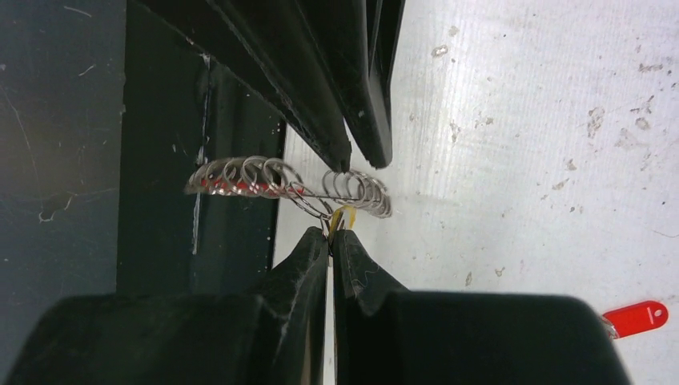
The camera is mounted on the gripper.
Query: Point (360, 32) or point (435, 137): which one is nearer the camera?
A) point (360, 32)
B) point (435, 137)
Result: A
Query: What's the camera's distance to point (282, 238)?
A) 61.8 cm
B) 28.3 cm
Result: B
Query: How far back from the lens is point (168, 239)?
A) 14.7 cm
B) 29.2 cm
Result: B
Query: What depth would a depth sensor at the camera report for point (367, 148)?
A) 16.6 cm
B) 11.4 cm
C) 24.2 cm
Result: B
